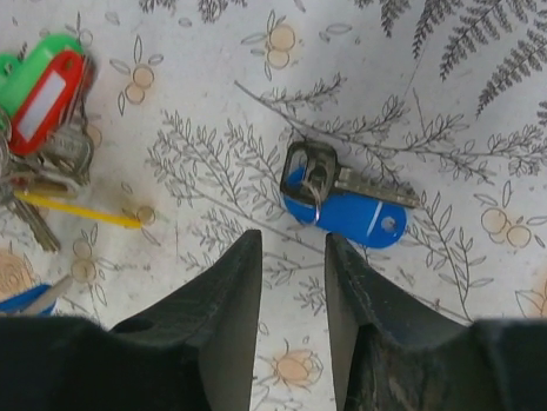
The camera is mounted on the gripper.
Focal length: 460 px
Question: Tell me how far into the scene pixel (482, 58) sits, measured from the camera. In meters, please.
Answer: about 0.158 m

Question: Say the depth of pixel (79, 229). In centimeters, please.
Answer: about 20.9 cm

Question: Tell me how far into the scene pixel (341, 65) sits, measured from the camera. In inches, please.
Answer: about 6.7 in

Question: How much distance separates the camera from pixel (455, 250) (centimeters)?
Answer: about 17.0 cm

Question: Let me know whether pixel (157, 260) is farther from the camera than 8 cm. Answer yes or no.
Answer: yes

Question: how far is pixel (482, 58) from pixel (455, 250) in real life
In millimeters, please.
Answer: about 70 mm

